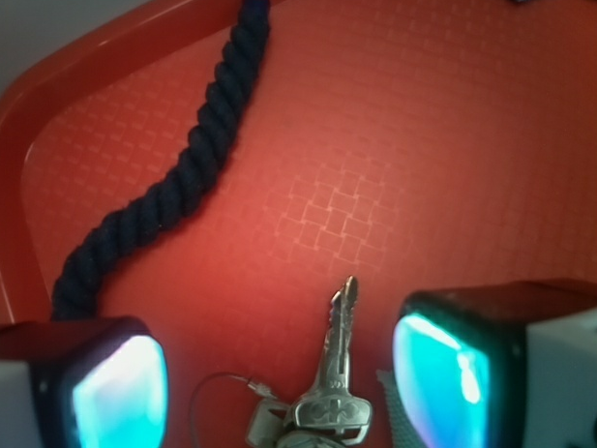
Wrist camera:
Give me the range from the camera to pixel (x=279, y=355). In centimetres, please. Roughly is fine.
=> 12
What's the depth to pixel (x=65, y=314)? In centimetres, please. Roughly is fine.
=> 11
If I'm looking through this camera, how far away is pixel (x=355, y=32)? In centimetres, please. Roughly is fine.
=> 14
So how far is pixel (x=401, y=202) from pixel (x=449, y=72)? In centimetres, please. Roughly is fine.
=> 6
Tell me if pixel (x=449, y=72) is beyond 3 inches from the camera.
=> Yes.
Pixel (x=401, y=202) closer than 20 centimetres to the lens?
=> Yes.
